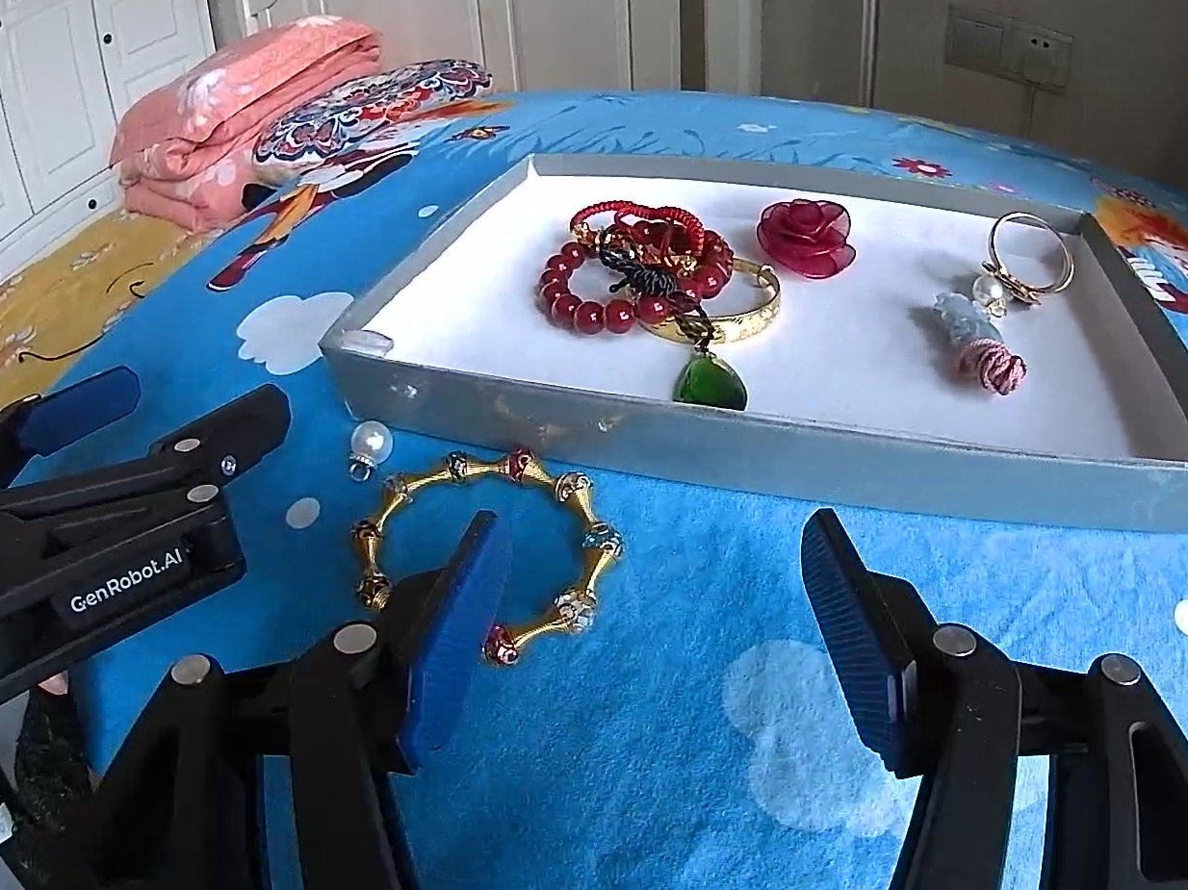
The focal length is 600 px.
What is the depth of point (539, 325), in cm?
22.3
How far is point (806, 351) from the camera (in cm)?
20.4
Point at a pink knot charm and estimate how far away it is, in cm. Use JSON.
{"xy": [1000, 369], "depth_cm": 16.7}
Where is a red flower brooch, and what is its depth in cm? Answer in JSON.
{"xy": [803, 235], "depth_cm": 23.5}
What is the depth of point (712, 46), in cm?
74.8
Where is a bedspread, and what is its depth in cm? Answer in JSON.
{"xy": [658, 803], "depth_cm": 9.9}
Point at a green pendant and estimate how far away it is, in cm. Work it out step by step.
Pixel: (707, 382)
Edge pixels: (679, 375), (744, 385)
Span in pixels = sqrt((744 - 679)^2 + (385 - 375)^2) = 66 px
Actual span: about 2.1 cm
Distance = focal length * actual span / span in pixels = 600 * 2.1 / 66 = 19.1 cm
